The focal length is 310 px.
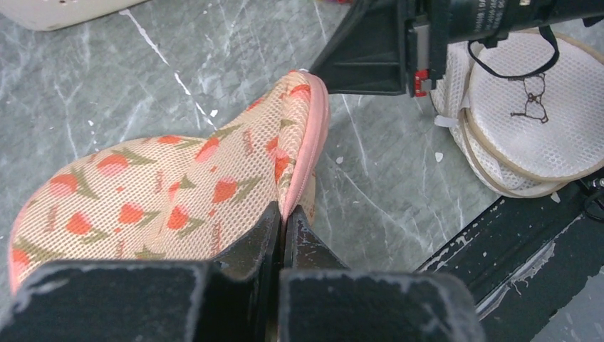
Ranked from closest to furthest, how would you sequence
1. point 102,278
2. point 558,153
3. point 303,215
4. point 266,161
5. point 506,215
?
point 102,278
point 303,215
point 266,161
point 558,153
point 506,215

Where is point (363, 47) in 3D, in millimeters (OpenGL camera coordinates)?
(44, 88, -215)

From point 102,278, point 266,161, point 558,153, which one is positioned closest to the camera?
point 102,278

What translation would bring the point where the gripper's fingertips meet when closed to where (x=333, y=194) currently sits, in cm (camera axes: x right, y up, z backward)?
(4.0, -0.4, -16.7)

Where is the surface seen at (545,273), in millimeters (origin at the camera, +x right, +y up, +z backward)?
(245, -101, -305)

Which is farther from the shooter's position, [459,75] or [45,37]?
[45,37]

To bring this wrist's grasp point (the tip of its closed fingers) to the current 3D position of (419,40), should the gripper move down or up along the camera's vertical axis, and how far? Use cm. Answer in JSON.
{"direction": "up", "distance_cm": 9.8}

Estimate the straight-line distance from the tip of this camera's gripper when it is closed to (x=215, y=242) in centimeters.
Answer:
5.3

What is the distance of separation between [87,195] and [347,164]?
0.794 ft

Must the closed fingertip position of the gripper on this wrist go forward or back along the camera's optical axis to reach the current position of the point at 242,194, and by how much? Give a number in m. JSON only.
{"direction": "forward", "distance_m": 0.025}

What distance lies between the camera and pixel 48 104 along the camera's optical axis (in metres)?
0.321

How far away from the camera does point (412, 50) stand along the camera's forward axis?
0.627 feet

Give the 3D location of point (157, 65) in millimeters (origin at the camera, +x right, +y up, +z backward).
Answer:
(-157, 118, -334)

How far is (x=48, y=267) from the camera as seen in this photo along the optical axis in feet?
0.115

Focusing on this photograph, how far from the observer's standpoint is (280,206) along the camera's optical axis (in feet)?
0.420

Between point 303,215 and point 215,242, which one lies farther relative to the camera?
point 215,242

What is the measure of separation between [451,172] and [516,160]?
0.191 ft

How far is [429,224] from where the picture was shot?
1.032ft

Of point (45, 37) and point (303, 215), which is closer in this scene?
point (303, 215)

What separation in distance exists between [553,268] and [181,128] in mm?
406

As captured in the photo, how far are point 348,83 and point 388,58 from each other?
1.37 inches

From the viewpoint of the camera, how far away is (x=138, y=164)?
275 mm

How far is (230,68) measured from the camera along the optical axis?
0.336 metres

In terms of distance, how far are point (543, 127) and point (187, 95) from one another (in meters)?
0.364

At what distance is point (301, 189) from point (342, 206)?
0.189 m

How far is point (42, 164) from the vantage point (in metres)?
0.310

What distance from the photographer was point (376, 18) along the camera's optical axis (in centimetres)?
19.6
